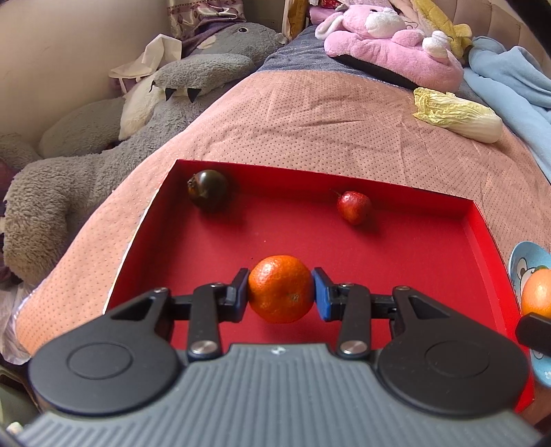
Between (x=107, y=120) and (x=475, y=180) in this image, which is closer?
(x=475, y=180)

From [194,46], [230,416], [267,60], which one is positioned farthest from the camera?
[194,46]

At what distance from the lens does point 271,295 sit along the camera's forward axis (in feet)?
0.415

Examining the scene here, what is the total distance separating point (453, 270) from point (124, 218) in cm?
34.1

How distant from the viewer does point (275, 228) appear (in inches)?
8.87

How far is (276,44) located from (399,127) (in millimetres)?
955

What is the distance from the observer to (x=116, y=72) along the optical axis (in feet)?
2.827

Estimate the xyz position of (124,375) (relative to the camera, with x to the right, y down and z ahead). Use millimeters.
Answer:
(-37, 40, 44)

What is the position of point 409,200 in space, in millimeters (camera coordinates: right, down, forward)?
(138, -11, 247)

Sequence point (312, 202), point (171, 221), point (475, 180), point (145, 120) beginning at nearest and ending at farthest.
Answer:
point (171, 221) < point (312, 202) < point (475, 180) < point (145, 120)

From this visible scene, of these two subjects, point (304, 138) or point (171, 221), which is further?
point (304, 138)

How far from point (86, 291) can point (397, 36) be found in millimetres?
719

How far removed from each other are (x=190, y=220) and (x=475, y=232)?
30.7 cm

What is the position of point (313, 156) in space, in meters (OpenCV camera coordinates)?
(0.041, -0.067, 0.301)

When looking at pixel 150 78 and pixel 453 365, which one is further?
pixel 150 78

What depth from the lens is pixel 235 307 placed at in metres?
0.099

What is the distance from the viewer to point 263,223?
0.748 ft

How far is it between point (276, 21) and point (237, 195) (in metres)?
1.739

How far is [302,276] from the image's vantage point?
0.132m

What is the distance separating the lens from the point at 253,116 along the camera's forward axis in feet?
1.121

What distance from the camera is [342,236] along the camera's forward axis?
8.92 inches

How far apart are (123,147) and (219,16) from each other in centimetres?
91.9

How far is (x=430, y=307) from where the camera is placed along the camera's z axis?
0.078 m
